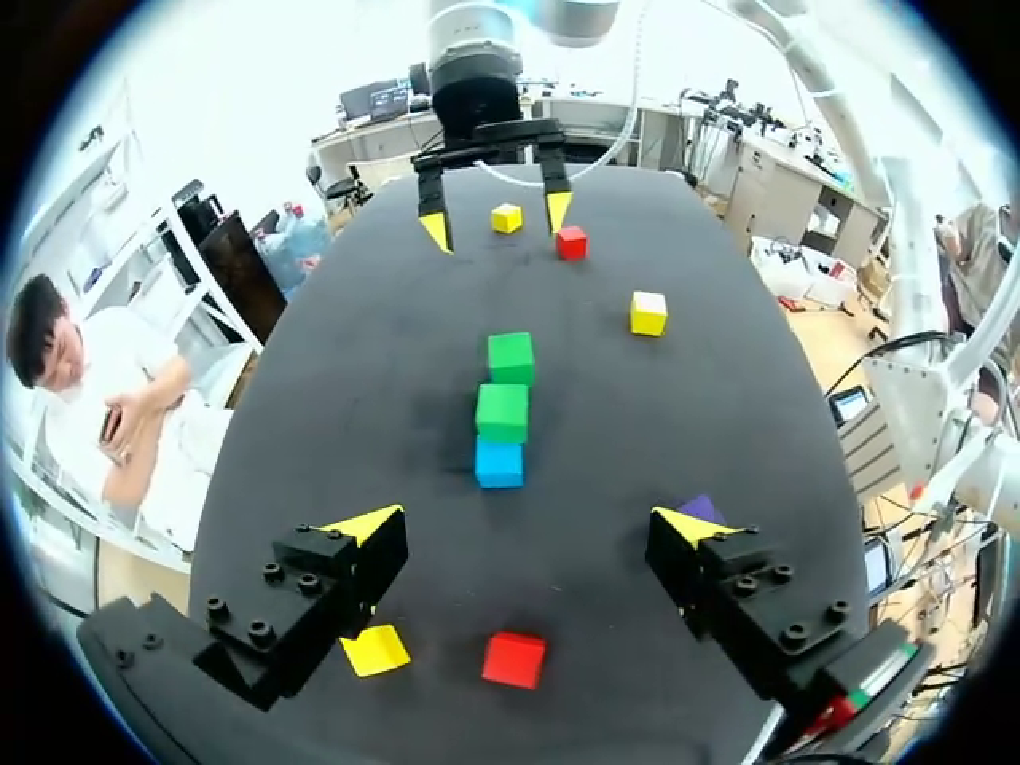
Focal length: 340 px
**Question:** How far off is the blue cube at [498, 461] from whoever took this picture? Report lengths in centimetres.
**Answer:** I'd estimate 22.1 cm.

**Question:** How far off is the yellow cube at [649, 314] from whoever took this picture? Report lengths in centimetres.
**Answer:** I'd estimate 29.9 cm.

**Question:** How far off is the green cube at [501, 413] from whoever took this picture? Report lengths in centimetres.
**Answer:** I'd estimate 21.0 cm.

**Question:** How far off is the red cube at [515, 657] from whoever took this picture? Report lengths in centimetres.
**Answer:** I'd estimate 14.9 cm.

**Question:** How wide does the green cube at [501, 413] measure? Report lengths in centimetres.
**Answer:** Roughly 3.2 cm.

